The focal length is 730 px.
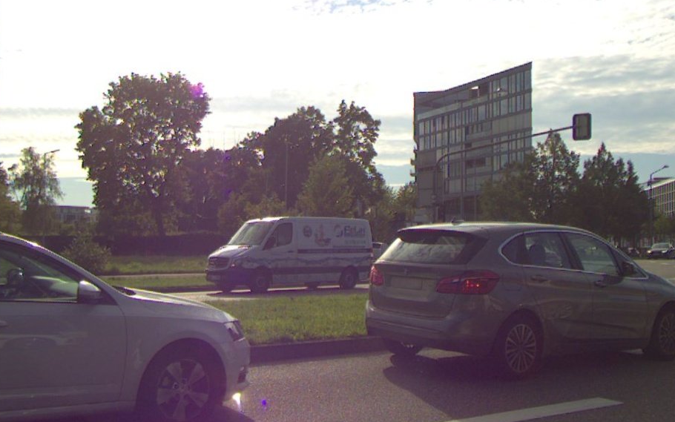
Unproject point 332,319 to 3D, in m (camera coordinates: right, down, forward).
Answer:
(-0.08, 1.38, 9.73)

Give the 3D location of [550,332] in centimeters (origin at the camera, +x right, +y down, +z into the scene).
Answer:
(220, 123, 807)

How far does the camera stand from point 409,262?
7.91m

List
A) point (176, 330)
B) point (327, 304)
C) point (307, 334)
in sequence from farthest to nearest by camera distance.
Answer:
point (327, 304) → point (307, 334) → point (176, 330)

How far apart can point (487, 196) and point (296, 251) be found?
5578 centimetres

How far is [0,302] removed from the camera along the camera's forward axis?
174 inches

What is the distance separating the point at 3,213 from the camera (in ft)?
247

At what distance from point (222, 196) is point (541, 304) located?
69.0m

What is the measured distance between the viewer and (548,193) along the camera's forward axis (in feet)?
264

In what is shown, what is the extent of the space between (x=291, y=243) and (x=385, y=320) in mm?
14858

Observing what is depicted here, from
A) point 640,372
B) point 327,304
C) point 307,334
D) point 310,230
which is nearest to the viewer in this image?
point 640,372

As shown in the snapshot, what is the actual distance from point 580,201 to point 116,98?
50715 mm

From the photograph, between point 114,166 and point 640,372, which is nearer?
point 640,372

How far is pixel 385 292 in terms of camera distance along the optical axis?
318 inches

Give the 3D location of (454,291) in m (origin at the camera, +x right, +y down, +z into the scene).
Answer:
(1.13, 0.76, 7.43)

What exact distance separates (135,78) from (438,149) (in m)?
52.2

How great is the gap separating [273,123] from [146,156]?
14.2 m

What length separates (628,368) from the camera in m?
8.22

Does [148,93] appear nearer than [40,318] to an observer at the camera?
No

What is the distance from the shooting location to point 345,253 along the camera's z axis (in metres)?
24.2

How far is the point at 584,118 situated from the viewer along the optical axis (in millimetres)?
29614

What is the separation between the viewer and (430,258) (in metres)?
7.74

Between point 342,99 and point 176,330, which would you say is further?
point 342,99
